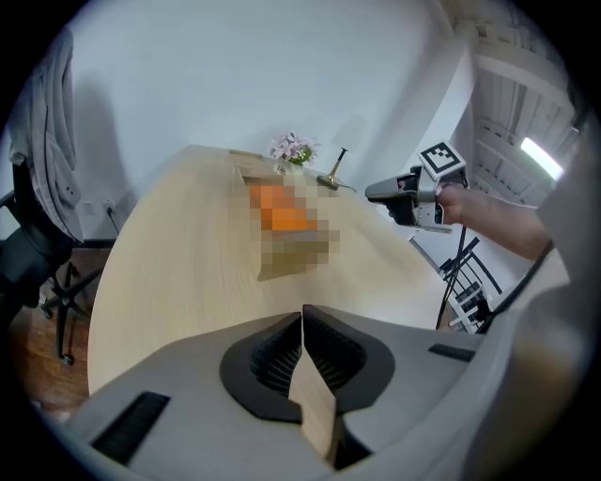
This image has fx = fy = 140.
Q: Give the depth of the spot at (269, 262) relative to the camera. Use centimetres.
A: It's 17.9 cm away.
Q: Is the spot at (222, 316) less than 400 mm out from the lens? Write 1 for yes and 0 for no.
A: 1
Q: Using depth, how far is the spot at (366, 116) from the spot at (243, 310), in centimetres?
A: I'd say 124.9 cm.
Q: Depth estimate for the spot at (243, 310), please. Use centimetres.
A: The spot at (243, 310) sits about 16.0 cm away.
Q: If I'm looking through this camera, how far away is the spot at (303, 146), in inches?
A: The depth is 17.8 in.
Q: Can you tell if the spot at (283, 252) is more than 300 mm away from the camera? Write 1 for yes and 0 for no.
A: 0
